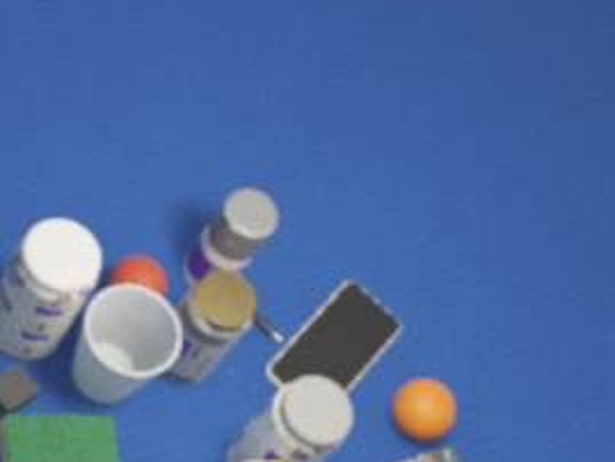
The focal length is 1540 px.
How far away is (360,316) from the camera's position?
161.0 cm

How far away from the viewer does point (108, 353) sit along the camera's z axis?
148.0 centimetres

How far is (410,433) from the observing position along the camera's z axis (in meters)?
1.545

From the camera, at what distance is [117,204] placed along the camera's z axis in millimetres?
1571

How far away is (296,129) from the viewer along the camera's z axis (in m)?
1.706
